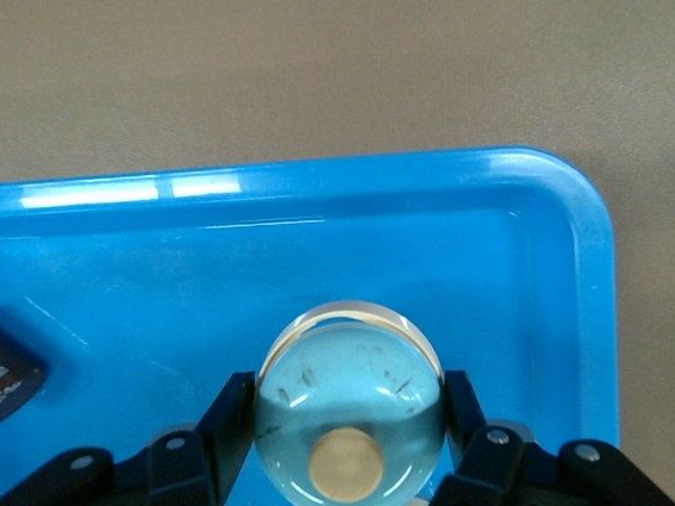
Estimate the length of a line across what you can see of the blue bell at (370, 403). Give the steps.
True size: about 5.3 cm
Edge pixels: (255, 403), (443, 403)
Apparent size = 443 - 255 = 188 px
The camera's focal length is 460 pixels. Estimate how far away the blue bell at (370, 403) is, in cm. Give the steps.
Depth = focal length * true size / apparent size = 460 * 5.3 / 188 = 13.0 cm
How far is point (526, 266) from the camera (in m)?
0.193
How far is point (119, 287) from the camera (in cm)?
21.2
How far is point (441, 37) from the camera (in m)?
0.193
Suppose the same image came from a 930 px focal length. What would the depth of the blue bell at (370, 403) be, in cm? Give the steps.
Depth = focal length * true size / apparent size = 930 * 5.3 / 188 = 26.2 cm
